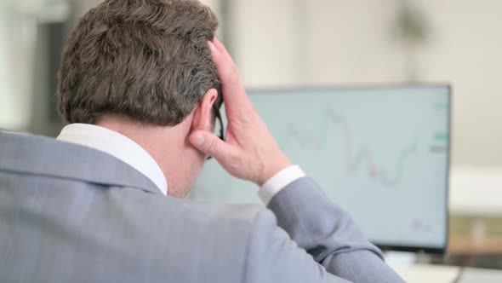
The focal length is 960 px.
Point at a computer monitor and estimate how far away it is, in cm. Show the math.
Pixel: (362, 157)
Edge pixels: (208, 162), (446, 175)
Size in pixels = √((446 - 208)² + (175 - 162)²) = 238 px
Actual size ≈ 42.1 cm
Distance from the camera = focal length · actual size / size in pixels = 960 · 42.1 / 238 = 169.8 cm
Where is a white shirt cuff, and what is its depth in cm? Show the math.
Pixel: (279, 182)
Edge pixels: (259, 197), (300, 168)
Size in pixels = √((300 - 259)² + (197 - 168)²) = 50 px
Actual size ≈ 7.2 cm
Distance from the camera = focal length · actual size / size in pixels = 960 · 7.2 / 50 = 138.2 cm
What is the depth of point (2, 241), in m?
1.104
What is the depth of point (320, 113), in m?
1.738
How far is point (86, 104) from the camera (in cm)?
120.6
